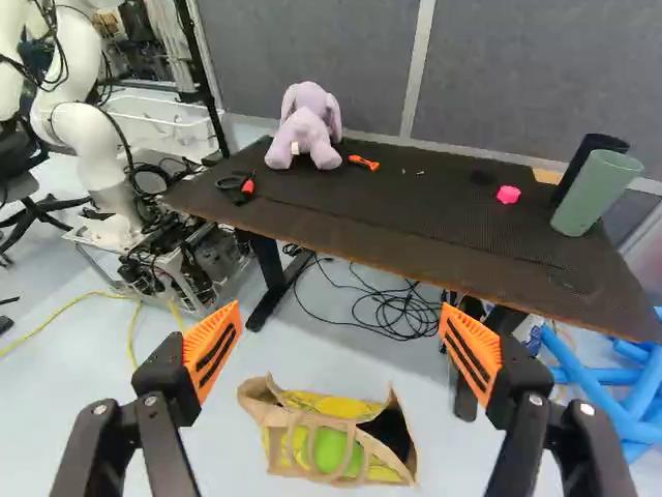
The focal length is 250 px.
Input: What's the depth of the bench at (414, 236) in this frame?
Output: It's 55.9 cm away.
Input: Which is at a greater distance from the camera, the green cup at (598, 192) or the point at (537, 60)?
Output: It's the point at (537, 60).
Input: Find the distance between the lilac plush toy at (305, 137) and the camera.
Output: Depth: 75.0 cm.
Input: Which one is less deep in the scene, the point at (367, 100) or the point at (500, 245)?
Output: The point at (500, 245) is closest.
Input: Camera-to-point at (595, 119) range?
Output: 70.2 cm or so.
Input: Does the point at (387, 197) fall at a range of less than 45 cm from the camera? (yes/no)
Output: no
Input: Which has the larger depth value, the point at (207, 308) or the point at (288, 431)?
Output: The point at (207, 308) is further.
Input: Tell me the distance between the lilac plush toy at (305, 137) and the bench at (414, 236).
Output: About 46.1 cm, straight-line.
